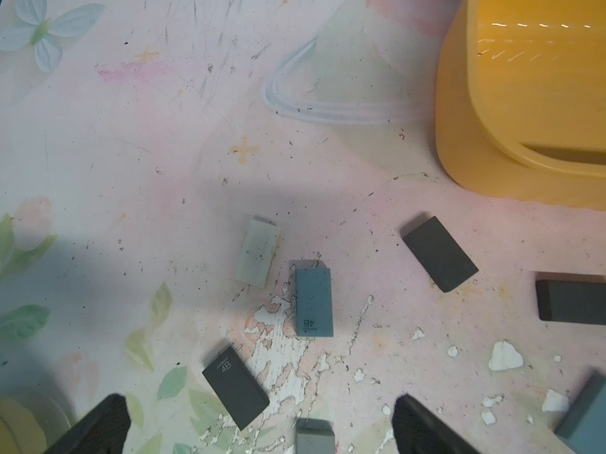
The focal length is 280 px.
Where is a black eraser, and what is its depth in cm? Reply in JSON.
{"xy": [450, 267], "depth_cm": 18.9}
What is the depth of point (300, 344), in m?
0.198
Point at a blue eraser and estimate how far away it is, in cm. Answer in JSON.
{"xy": [313, 279], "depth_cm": 19.7}
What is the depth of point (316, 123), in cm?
23.1
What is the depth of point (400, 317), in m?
0.194
